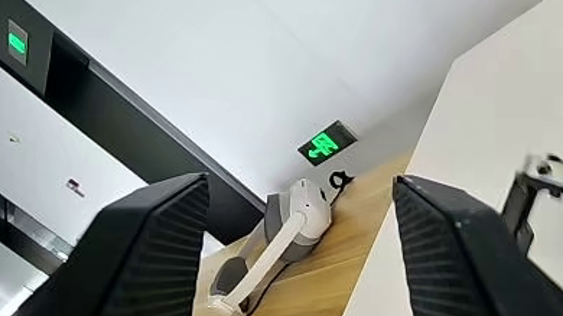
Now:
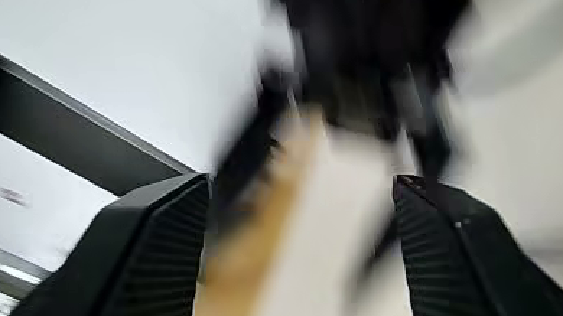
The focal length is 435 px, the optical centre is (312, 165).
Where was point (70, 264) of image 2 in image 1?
on the gripper
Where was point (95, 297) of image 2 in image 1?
on the gripper
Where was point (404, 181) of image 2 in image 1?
on the gripper
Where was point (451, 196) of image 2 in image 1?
on the gripper
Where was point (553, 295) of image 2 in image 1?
on the gripper
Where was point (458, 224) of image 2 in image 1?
on the gripper
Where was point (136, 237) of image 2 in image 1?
on the gripper
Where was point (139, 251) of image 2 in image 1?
on the gripper
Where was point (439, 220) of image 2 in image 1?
on the gripper
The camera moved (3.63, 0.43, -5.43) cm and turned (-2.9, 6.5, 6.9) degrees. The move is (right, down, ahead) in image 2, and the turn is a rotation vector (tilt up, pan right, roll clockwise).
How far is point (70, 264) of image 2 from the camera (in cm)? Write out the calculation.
Same point in image 1: it moves with the camera, so can't triangulate
Depth ≈ 6.3 cm
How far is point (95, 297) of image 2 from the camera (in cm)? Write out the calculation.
Same point in image 1: it moves with the camera, so can't triangulate
Depth ≈ 5.7 cm
